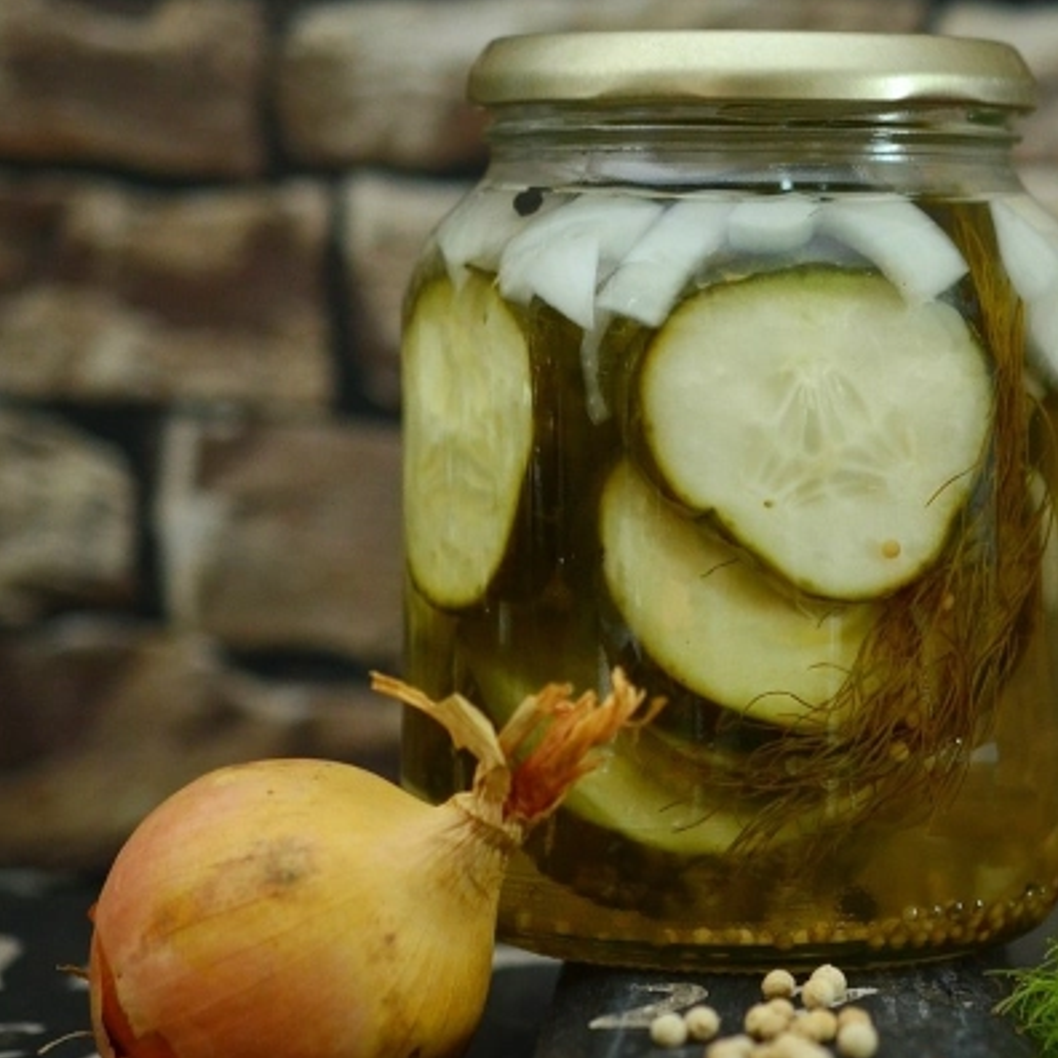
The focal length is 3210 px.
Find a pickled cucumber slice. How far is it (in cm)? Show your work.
Pixel: (821, 423)
Edges: (658, 335), (965, 503)
Apparent span = √((965 - 658)² + (503 - 335)²) = 350 px
Actual span ≈ 5.1 cm
Distance = focal length · actual span / apparent span = 3210 · 5.1 / 350 = 46.8 cm
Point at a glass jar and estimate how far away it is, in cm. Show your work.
Pixel: (765, 490)
Edges: (709, 33), (821, 955)
Apparent span = √((821 - 709)² + (955 - 33)²) = 929 px
Actual span ≈ 14.0 cm
Distance = focal length · actual span / apparent span = 3210 · 14.0 / 929 = 48.4 cm
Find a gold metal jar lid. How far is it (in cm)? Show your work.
Pixel: (749, 68)
Edges: (471, 68), (1032, 78)
Apparent span = √((1032 - 471)² + (78 - 68)²) = 561 px
Actual span ≈ 8.4 cm
Distance = focal length · actual span / apparent span = 3210 · 8.4 / 561 = 48.1 cm
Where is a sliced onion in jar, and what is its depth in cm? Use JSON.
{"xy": [1051, 289], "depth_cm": 50.0}
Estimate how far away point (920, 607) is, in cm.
48.1
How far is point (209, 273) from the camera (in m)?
0.67
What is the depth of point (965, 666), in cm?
48.9
